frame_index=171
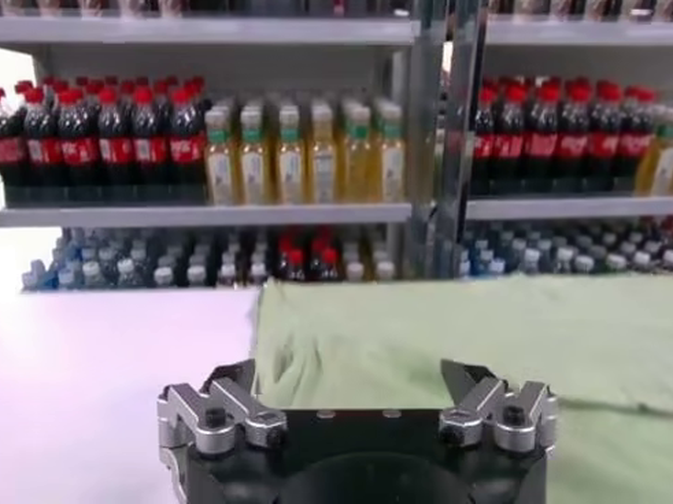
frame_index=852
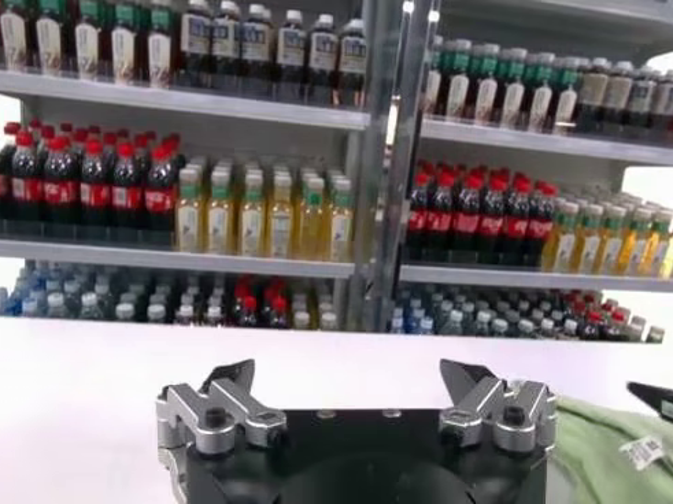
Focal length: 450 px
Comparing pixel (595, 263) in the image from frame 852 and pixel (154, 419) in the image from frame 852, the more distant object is pixel (595, 263) in the image from frame 852.
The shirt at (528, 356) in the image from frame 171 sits 14.1 in from the camera.
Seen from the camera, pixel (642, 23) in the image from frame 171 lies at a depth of 36.4 in.
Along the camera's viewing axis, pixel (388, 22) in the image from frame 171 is 34.1 in out.
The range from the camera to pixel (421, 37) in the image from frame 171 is 34.8 in.
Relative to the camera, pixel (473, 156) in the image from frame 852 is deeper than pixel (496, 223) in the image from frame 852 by 10.9 in.
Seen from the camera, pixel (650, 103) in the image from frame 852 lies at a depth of 47.5 in.
